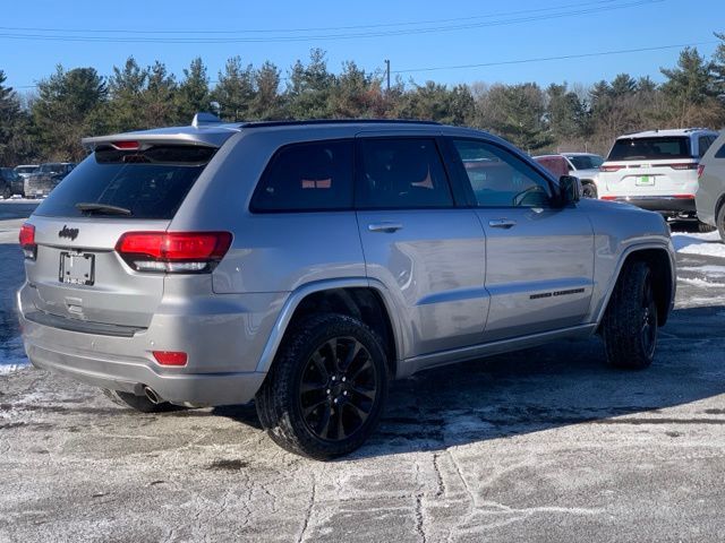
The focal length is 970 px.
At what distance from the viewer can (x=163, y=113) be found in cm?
4378

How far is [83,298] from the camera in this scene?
5156mm

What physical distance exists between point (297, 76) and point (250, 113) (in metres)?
5.14

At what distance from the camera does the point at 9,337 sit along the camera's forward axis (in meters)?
8.70

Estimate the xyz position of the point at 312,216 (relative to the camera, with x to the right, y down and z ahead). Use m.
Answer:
(-0.27, -0.30, 5.30)

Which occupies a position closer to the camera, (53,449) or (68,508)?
(68,508)

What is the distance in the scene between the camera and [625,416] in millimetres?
6070

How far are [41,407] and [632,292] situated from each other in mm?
4257

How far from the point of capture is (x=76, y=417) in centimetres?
627

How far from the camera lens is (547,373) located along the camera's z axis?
23.8 feet

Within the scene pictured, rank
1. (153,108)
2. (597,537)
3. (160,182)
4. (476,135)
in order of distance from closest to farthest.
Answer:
(597,537) < (160,182) < (476,135) < (153,108)

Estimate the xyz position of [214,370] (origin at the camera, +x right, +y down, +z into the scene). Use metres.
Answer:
(-0.74, 0.50, 4.89)

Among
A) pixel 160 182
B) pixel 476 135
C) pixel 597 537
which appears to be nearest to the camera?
pixel 597 537

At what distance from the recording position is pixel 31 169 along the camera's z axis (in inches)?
1932

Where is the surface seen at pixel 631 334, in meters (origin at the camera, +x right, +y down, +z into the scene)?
(1.96, 0.46, 7.11)

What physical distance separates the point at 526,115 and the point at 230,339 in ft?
172

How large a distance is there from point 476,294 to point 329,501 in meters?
1.83

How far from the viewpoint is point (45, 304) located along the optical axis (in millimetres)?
5484

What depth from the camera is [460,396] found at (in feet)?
21.7

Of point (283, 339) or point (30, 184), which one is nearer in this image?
point (283, 339)

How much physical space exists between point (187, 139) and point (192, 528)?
204 cm

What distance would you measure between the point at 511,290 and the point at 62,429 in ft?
9.66

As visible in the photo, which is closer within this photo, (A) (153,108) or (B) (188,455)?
(B) (188,455)
